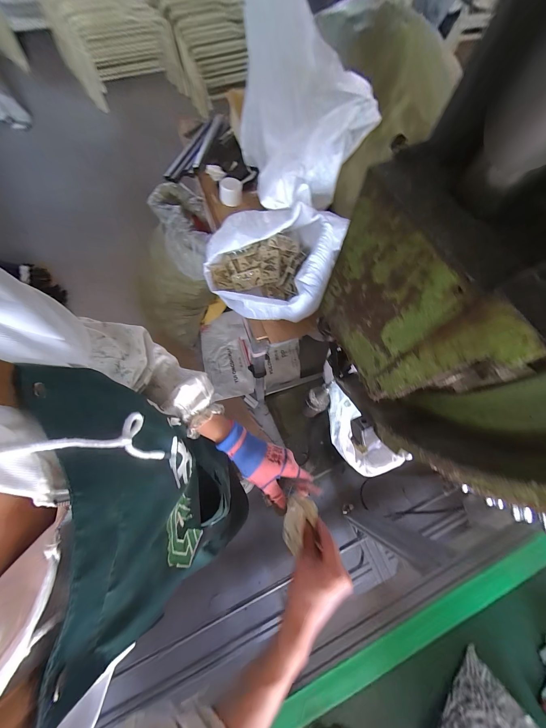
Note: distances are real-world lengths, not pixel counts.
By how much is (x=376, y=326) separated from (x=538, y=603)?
72.4 centimetres

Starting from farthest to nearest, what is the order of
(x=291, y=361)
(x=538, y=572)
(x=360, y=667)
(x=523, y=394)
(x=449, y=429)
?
1. (x=291, y=361)
2. (x=538, y=572)
3. (x=360, y=667)
4. (x=449, y=429)
5. (x=523, y=394)

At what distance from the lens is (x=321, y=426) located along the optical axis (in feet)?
4.128

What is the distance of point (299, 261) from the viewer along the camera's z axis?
64.3 centimetres

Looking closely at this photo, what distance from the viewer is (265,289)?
2.132ft

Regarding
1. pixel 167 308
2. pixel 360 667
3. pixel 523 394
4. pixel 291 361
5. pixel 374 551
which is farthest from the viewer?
pixel 291 361

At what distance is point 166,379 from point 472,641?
712 millimetres

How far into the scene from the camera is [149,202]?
1.212 metres

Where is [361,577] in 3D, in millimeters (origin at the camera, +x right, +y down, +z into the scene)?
(368, 886, 1050)

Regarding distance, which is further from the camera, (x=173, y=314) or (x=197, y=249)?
(x=173, y=314)

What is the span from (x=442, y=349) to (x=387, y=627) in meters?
0.613

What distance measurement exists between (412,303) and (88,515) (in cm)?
23.6

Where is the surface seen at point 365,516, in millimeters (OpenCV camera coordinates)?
(403, 660, 1100)

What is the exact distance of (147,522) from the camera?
0.235 metres

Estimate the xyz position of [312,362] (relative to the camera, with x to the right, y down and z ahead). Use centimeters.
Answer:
(24.2, -0.9, 153.9)

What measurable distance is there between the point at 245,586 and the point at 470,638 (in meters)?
0.941

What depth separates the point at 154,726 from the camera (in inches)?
10.47

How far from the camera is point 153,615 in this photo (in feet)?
0.772

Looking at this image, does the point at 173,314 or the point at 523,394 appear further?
the point at 173,314

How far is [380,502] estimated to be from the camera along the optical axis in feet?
4.099

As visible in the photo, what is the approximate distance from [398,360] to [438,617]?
1.971 feet

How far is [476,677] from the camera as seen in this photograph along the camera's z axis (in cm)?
42.8

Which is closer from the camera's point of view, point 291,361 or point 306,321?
point 306,321
